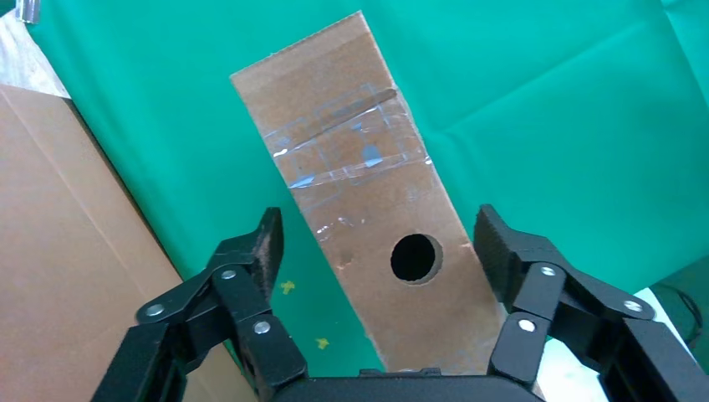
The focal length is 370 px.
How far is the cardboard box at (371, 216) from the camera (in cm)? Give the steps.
True span ≈ 4.9 cm
Edges: (320, 242), (440, 182)
Span in pixels = √((440 − 320)² + (242 − 182)²) = 134 px
Distance = focal length × true span / span in pixels = 370 × 4.9 / 134 = 13.5 cm
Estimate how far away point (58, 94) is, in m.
0.333
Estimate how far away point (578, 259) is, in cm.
39.5
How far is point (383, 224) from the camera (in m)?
0.134
